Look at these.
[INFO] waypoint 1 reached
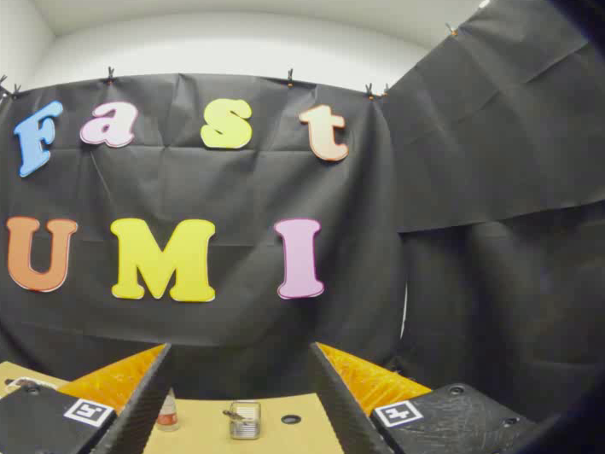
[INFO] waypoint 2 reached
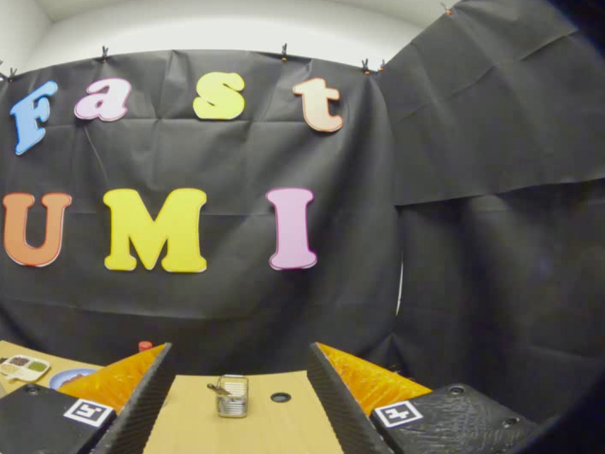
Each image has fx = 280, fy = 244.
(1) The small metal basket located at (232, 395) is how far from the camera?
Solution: 52.0 cm.
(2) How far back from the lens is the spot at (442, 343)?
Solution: 72.3 cm.
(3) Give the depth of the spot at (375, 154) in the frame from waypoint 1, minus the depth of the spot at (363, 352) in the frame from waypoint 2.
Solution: 14.8 cm.
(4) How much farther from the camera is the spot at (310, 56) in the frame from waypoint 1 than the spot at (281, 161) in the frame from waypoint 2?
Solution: 19.9 cm.
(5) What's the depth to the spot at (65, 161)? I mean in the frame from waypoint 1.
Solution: 71.6 cm.
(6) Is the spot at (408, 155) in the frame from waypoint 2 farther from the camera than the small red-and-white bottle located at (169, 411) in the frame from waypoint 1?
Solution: Yes.
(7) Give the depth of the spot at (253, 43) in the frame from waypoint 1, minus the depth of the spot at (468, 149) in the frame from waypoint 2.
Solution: 36.3 cm.
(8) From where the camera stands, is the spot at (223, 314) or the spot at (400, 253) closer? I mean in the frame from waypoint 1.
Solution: The spot at (223, 314).
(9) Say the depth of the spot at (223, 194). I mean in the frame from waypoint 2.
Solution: 87.4 cm.
